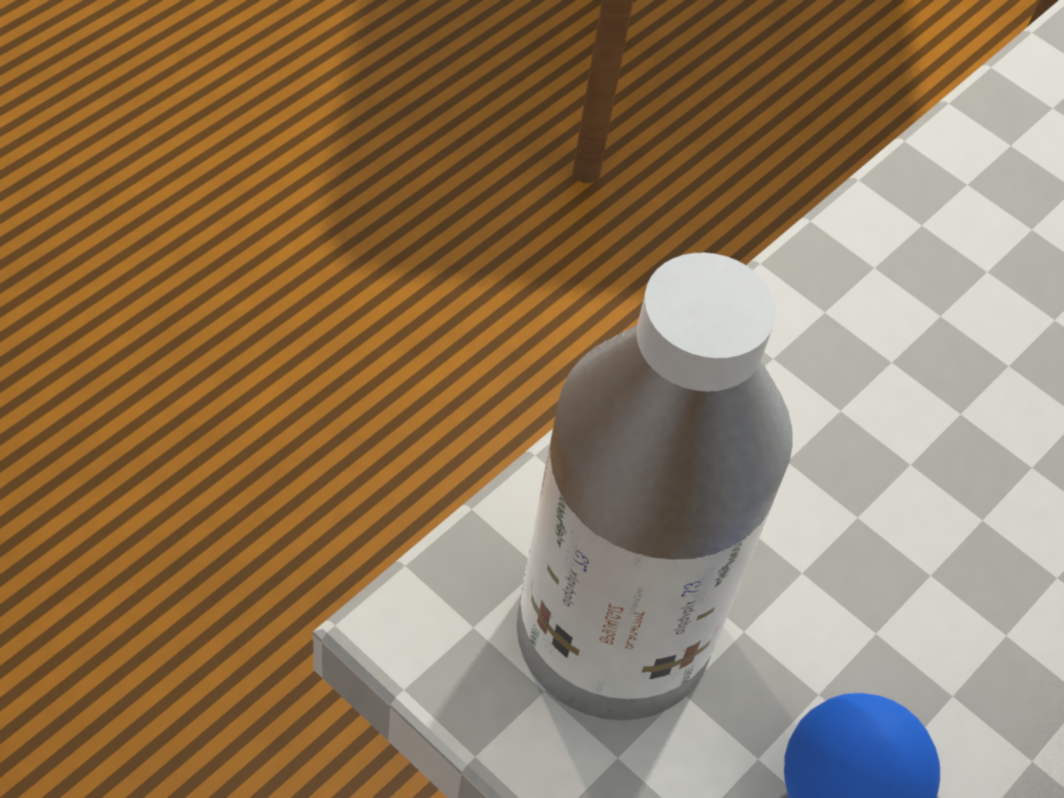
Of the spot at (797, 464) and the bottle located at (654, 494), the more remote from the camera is the spot at (797, 464).
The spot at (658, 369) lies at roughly 398 millimetres from the camera.
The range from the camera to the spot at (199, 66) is 1774 millimetres.
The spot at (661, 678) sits 491 millimetres from the camera.
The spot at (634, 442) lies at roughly 412 millimetres from the camera.
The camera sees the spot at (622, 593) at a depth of 449 millimetres.
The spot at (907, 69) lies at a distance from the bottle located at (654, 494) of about 1549 millimetres.
